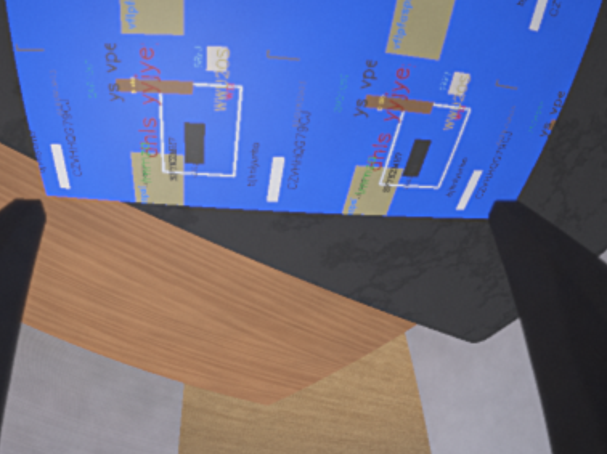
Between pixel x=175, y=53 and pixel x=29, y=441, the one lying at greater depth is pixel x=29, y=441.
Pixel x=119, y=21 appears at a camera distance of 129 millimeters.
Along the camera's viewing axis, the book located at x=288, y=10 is 135 millimeters out.
